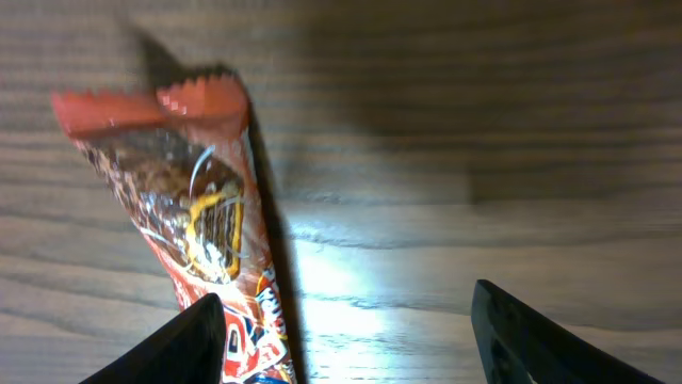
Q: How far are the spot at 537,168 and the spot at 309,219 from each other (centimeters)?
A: I get 8.1 centimeters.
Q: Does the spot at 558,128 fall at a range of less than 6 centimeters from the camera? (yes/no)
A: no
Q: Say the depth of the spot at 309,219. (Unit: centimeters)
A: Estimated at 12.7 centimeters.
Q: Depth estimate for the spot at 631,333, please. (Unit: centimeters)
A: Somewhere near 13.0 centimeters.
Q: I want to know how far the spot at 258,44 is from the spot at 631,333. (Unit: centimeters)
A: Around 17.2 centimeters, point to point.
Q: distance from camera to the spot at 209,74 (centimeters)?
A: It's 11.5 centimeters away.
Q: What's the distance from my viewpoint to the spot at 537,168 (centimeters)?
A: That's 11.6 centimeters.
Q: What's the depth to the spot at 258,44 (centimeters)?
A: Depth: 11.2 centimeters.
